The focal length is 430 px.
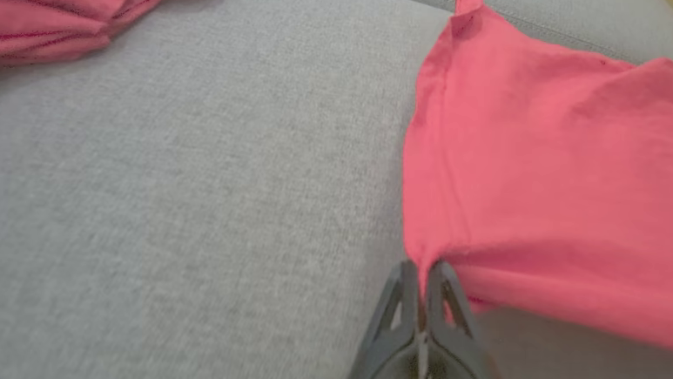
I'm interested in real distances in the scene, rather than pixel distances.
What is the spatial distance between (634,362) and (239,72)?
0.23m

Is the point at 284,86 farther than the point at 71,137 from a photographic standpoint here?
Yes

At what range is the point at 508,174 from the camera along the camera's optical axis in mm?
185

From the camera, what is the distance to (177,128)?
0.21 m

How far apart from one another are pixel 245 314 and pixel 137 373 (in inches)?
1.40

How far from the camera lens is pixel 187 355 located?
0.464ft

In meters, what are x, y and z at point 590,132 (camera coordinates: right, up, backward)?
(0.146, 0.034, -0.228)

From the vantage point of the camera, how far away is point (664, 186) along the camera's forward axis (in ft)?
0.66

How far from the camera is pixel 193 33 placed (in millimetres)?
264

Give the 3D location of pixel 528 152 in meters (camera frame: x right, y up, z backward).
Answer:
(0.095, 0.020, -0.203)

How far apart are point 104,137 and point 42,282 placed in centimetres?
6.9

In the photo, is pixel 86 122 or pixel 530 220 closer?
pixel 530 220

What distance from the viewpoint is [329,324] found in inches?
5.97

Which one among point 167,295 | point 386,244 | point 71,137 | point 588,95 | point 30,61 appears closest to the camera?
point 167,295

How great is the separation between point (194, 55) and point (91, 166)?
90 millimetres

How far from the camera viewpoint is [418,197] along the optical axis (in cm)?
16.5

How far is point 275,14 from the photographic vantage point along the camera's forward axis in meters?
0.30

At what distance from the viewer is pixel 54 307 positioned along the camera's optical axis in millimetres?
148

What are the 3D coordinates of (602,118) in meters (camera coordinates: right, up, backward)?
(0.164, 0.045, -0.243)

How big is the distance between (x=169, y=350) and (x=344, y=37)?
0.22 meters

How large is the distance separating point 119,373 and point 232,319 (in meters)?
0.04

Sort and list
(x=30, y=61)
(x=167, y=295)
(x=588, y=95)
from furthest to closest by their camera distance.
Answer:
(x=588, y=95)
(x=30, y=61)
(x=167, y=295)

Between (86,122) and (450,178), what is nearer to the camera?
(450,178)
